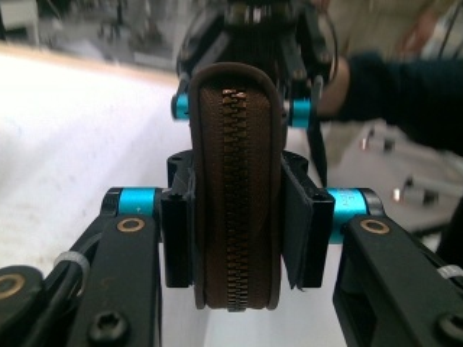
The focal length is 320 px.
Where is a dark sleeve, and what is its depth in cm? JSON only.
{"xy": [444, 99], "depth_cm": 32.2}
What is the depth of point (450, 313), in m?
0.050
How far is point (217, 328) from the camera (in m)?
0.177
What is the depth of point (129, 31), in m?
3.050
